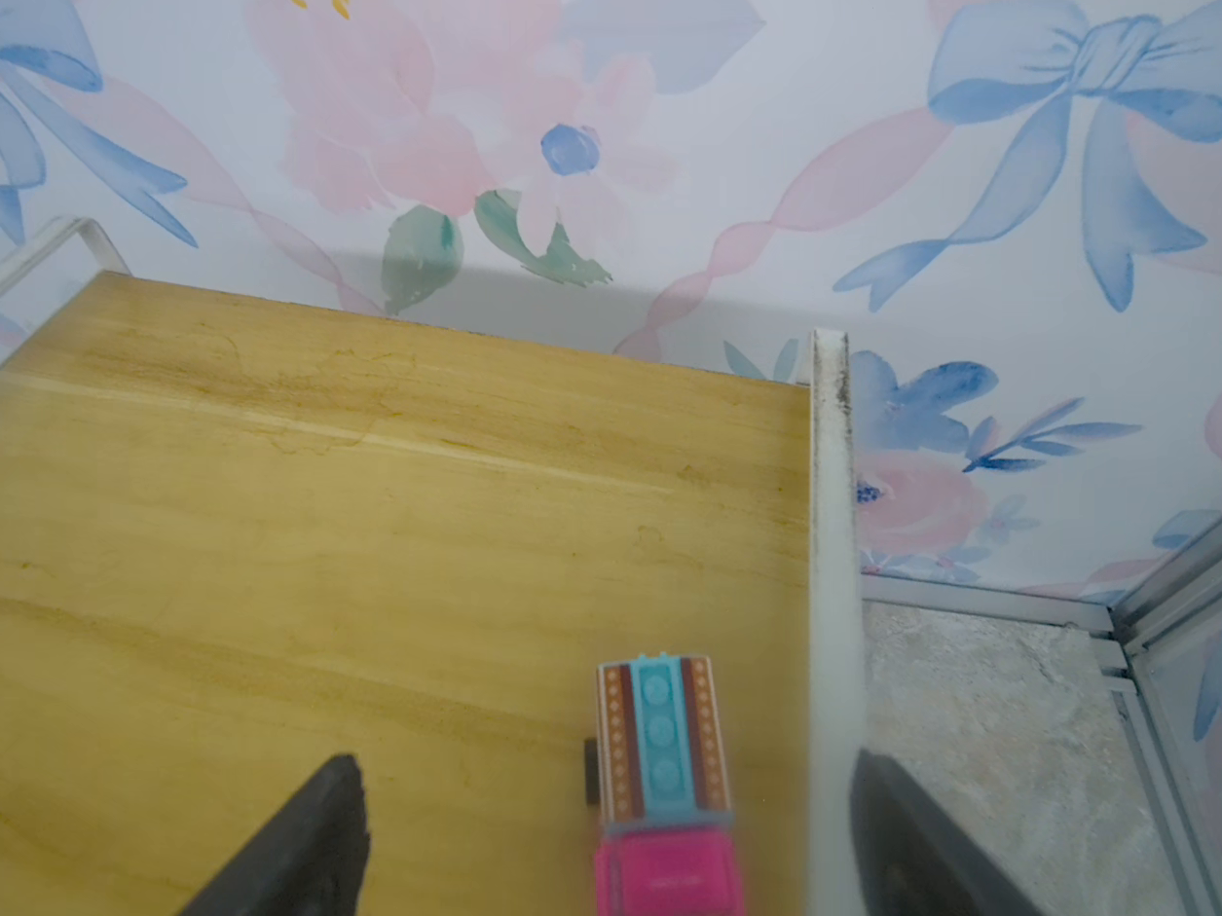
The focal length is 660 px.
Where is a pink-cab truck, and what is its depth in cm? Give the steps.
Position in the image: (668, 882)
Opposite edges: (600, 816), (730, 809)
Span in the image = √((730 − 600)² + (816 − 809)²) = 130 px
True span ≈ 2.4 cm
Distance from the camera = focal length × true span ÷ span in the image = 660 × 2.4 ÷ 130 = 12.2 cm
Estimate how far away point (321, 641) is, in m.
0.174
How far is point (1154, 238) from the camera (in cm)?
33.3
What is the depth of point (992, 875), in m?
0.068
